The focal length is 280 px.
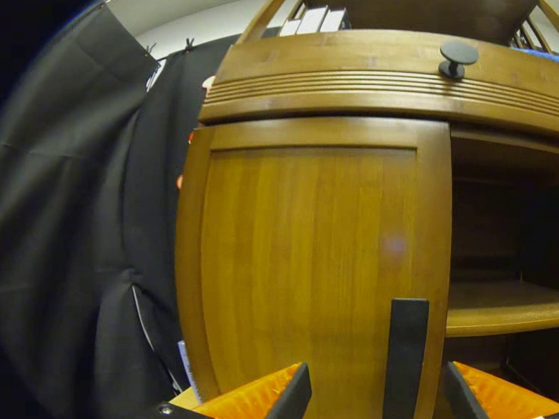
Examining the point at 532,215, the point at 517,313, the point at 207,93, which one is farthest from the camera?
the point at 532,215

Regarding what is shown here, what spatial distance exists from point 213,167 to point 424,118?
218mm

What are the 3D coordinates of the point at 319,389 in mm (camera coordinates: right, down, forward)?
(24, 208, 227)

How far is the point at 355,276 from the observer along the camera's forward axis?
8.90 inches

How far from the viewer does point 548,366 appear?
23.8 centimetres

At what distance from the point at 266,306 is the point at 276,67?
0.29m

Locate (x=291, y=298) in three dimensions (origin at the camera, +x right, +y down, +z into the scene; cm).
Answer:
(0.7, 9.2, 24.4)

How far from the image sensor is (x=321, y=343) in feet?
0.76

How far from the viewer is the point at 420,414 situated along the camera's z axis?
18.8 centimetres

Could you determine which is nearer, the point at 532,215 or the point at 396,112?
the point at 396,112

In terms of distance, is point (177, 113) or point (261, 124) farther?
point (177, 113)

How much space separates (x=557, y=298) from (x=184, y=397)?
770 millimetres

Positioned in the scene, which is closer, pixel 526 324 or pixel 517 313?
pixel 526 324

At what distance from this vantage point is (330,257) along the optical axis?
0.770 ft

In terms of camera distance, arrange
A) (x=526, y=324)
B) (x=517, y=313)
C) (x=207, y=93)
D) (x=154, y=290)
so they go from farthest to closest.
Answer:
(x=154, y=290), (x=207, y=93), (x=517, y=313), (x=526, y=324)

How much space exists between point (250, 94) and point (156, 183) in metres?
0.69

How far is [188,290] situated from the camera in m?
0.28

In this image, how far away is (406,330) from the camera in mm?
185

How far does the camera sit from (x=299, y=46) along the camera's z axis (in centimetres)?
28.4

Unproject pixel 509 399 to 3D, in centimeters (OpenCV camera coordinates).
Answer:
(8.3, 8.9, 5.4)

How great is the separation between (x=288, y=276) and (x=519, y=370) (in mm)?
607

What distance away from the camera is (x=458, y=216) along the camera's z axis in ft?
1.57

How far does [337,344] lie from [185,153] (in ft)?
2.58
